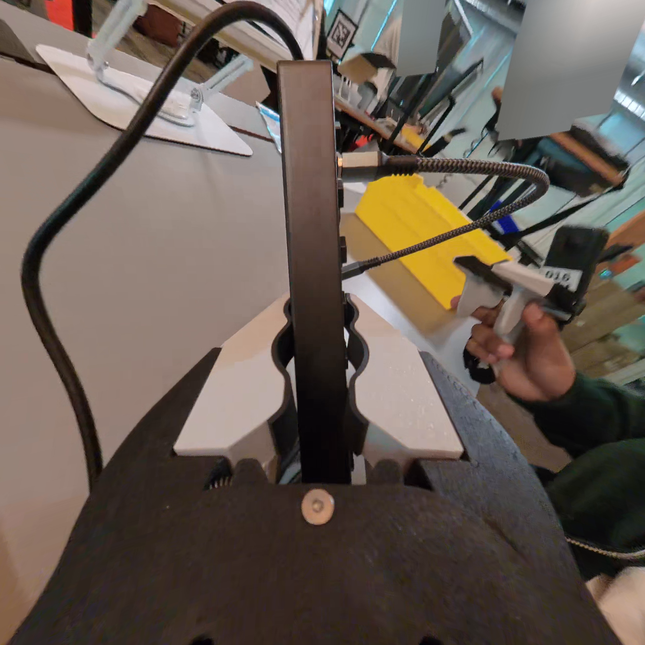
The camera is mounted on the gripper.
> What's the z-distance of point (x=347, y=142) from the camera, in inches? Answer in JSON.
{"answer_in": 125.5}
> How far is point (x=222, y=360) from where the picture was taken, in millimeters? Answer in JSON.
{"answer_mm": 89}
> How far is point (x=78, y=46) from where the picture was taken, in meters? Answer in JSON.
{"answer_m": 0.377}
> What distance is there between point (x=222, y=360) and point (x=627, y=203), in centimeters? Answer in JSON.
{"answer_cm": 675.7}
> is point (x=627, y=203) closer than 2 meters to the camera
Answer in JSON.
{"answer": false}
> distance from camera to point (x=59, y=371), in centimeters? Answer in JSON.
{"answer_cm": 13.3}
